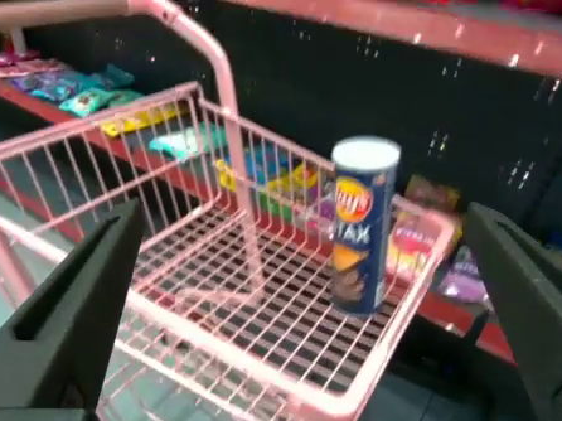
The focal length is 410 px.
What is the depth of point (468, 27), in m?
0.49
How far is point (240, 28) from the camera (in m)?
1.00
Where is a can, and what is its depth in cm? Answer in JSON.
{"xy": [362, 227], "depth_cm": 44.6}
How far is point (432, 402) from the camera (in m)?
0.96
